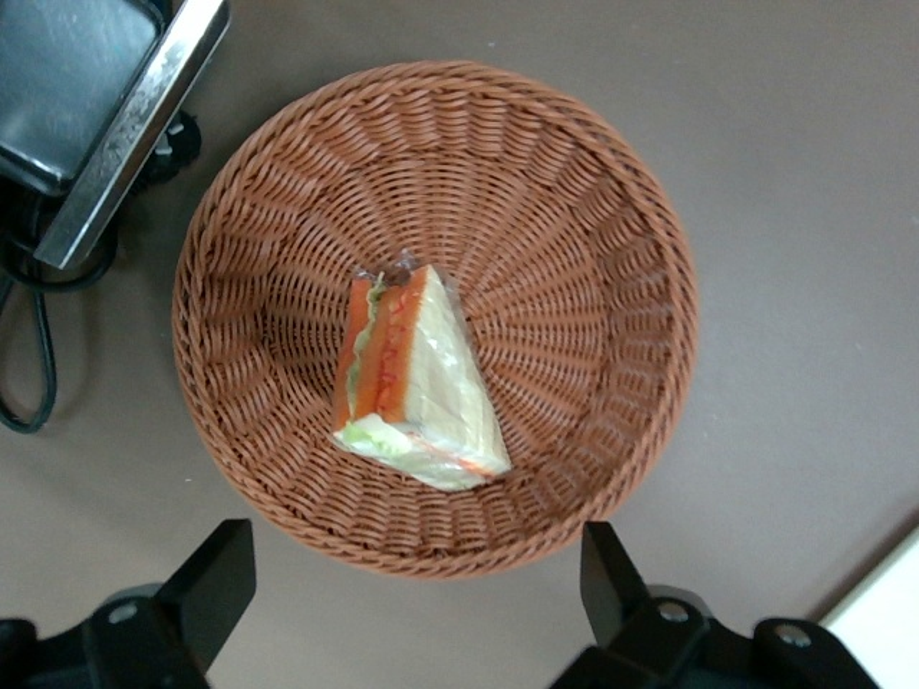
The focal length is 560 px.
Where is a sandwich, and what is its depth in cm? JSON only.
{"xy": [412, 382], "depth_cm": 24.9}
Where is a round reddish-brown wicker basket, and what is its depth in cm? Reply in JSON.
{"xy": [575, 201], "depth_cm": 33.2}
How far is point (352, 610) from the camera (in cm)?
40.5
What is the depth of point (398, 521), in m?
0.355
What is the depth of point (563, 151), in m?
0.304
